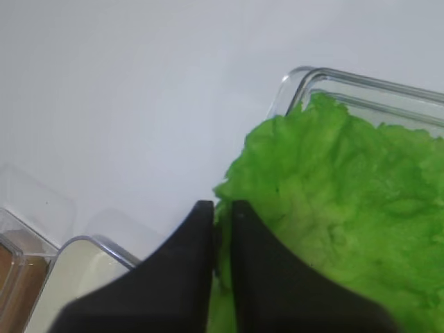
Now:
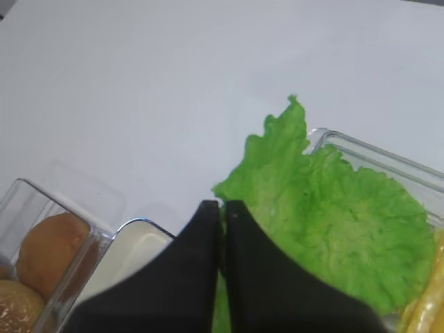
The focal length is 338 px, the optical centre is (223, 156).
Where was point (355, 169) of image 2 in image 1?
[375, 129]
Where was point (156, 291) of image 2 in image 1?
on the gripper
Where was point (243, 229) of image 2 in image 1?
on the gripper
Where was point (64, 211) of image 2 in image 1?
[16, 228]
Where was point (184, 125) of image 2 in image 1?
[137, 99]
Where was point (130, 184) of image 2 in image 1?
[80, 187]
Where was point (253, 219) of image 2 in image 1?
on the gripper
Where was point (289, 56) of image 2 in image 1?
out of view
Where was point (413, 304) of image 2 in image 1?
out of view
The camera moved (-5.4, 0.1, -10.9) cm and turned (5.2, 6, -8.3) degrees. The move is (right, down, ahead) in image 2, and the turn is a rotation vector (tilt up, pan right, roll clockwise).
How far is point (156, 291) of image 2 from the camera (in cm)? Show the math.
Match in image 1: it moves with the camera, so can't triangulate
Depth ≈ 6.2 cm
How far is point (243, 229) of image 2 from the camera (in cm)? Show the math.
Match in image 1: it moves with the camera, so can't triangulate
Depth ≈ 9.4 cm
